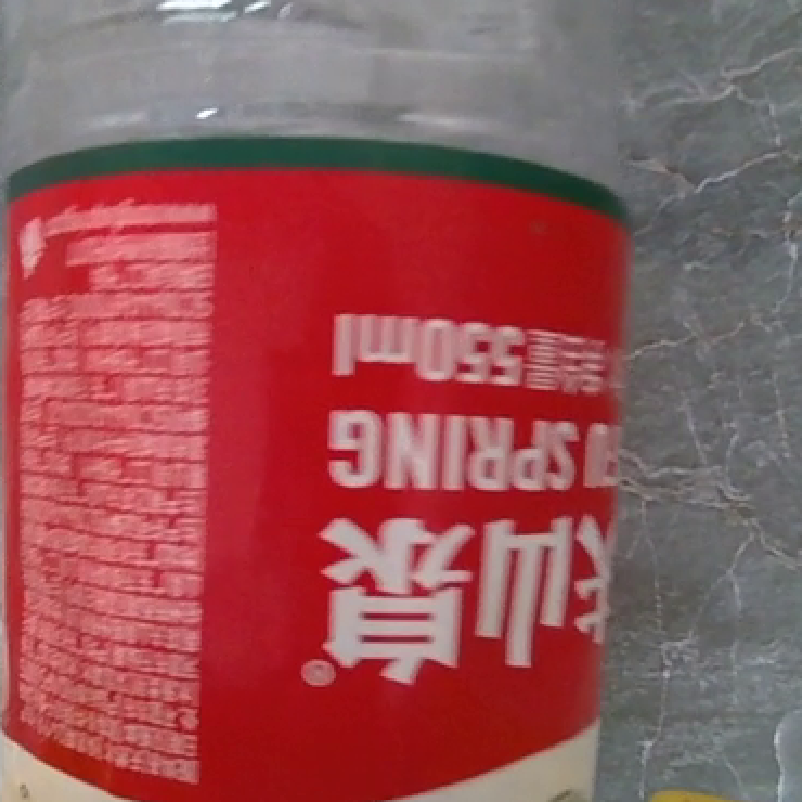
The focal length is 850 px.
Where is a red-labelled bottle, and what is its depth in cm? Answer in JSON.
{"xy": [306, 477], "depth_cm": 6.6}
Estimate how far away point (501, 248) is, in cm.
6.7
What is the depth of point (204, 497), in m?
0.067
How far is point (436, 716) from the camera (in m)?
0.069
